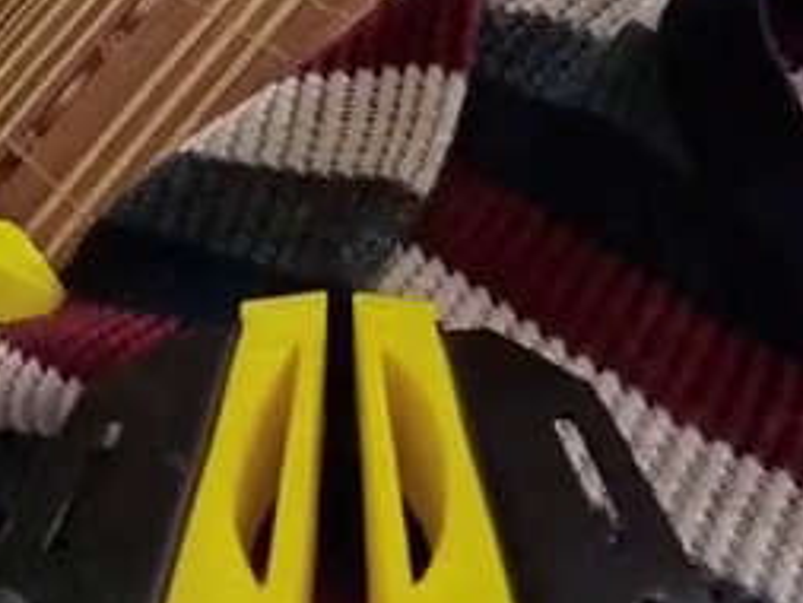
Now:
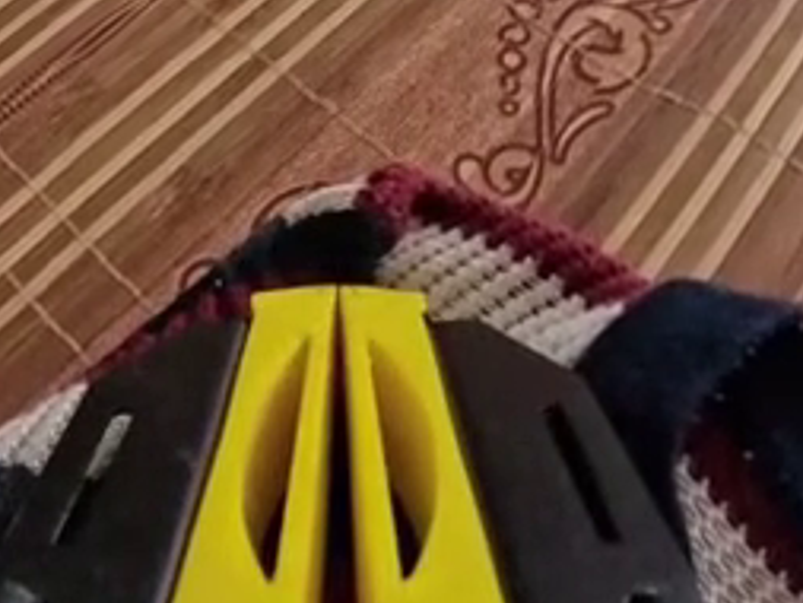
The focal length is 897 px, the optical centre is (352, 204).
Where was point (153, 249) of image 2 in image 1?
out of view
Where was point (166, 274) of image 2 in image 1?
[372, 0]
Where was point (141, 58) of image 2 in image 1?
out of view
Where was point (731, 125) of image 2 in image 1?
out of view
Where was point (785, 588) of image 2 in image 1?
out of view
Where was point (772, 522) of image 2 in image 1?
out of view
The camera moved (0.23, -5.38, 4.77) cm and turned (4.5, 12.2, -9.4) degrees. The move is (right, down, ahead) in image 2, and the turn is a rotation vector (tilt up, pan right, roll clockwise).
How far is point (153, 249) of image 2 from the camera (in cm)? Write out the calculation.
In image 1: out of view, so can't triangulate
Estimated depth ~ 19.5 cm
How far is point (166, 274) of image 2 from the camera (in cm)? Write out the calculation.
In image 1: (372, 0)
Lens distortion: small
With the camera's turn undone = (372, 0) rotated by (-4.5, -12.2, 9.4) degrees = (208, 61)
Shift in y = 61 - 274 = -213 px
Pixels from centre = 61 - 204 = -143 px
Depth = (focal length * move down - pixels from centre * move ahead) / shift = (897 * (-5.38) - (-143) * 4.77) / (-213) = (-4825.86 - (-682.11)) / (-213) = -4143.75 / (-213) = 19.5 cm
